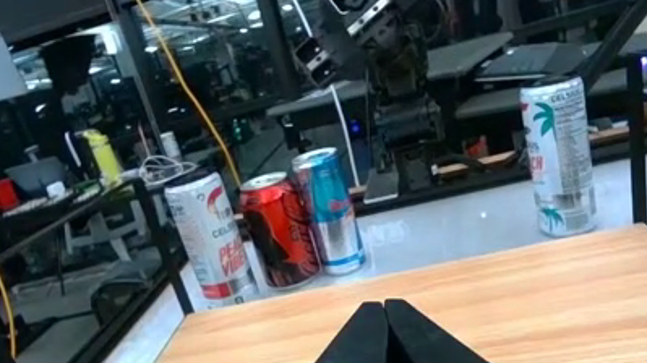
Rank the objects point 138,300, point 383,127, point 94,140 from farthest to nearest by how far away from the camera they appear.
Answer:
point 94,140 → point 383,127 → point 138,300

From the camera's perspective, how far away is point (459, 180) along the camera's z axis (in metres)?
0.766

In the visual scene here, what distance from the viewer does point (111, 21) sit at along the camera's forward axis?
355.3 cm

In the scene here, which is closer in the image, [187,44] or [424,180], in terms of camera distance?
[424,180]

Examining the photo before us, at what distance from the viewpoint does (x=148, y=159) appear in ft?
8.232

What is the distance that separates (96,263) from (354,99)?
3.118 metres

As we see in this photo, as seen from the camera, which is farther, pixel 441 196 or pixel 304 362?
pixel 441 196

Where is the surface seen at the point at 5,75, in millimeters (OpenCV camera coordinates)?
(-2059, -682, 3475)

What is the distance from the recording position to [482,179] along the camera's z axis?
75.0 centimetres

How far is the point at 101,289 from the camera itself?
26.46 inches

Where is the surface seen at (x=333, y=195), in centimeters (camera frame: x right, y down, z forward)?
(1.0, 1.6, 55.8)

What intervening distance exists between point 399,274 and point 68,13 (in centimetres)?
375.5

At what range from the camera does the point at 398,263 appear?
1.882 ft

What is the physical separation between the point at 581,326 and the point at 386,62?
1.324 feet

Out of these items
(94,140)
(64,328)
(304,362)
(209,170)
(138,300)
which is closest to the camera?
(304,362)

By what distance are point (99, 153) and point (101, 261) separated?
48.97 inches

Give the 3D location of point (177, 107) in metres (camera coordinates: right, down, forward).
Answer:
(-0.971, -0.484, 3.566)

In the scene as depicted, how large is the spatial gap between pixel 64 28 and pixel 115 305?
3.455m

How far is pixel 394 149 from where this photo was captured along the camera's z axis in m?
0.750

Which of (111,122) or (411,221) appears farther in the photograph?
(111,122)

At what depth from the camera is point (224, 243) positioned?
513mm

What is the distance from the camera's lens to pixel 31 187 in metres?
2.714

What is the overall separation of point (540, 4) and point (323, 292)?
11.979 ft
